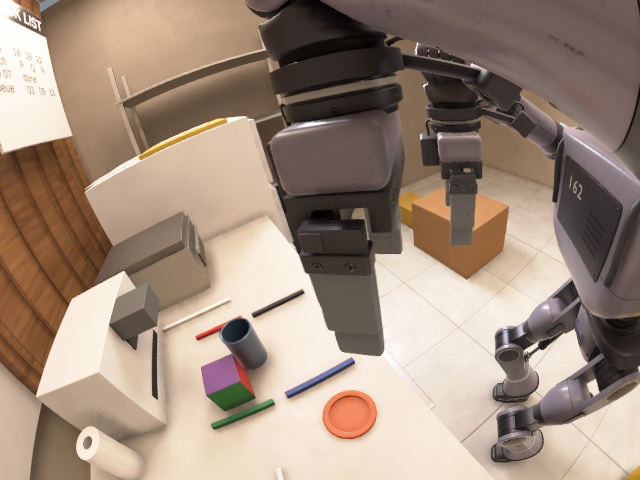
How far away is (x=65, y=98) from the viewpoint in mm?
1263

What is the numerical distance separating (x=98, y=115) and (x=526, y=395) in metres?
3.08

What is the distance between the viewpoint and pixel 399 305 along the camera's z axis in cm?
163.3

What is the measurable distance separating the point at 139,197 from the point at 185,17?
1.67 m

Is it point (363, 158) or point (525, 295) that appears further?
point (525, 295)

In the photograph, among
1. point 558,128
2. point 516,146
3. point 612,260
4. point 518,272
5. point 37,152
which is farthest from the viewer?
point 516,146

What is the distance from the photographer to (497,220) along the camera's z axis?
5.066ft

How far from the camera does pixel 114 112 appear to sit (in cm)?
152.1

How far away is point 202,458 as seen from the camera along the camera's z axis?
34.9 cm

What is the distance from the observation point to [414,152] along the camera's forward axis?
2.87 m

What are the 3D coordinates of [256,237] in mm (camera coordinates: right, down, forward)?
(-227, -9, 972)

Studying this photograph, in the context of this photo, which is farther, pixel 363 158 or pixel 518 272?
pixel 518 272

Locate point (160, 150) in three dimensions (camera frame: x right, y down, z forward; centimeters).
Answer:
(-58.0, -32.5, 85.7)

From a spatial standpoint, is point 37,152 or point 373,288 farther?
point 37,152

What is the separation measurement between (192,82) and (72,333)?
77.11 inches

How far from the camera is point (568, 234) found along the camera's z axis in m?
0.41

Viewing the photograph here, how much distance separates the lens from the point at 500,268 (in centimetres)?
162.8

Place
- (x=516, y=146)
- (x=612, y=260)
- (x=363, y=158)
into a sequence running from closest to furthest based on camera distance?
(x=363, y=158)
(x=612, y=260)
(x=516, y=146)

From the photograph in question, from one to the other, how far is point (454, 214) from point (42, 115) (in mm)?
1590

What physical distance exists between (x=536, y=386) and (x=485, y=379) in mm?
287

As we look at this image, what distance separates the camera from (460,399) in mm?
1029

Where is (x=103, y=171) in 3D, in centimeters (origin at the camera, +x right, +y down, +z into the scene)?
(-168.6, -53.4, 165.3)

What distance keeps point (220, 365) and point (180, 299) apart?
38.4 centimetres
